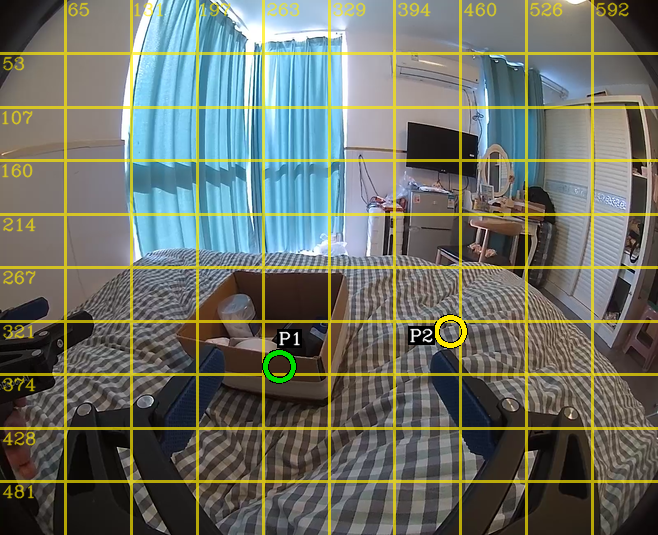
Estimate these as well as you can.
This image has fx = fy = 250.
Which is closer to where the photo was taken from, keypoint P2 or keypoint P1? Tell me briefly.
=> Of keypoint P1 and keypoint P2, the one nearer the lens is keypoint P1.
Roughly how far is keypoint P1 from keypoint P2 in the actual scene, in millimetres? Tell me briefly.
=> As the crow flies, keypoint P1 to keypoint P2 is 268 mm.
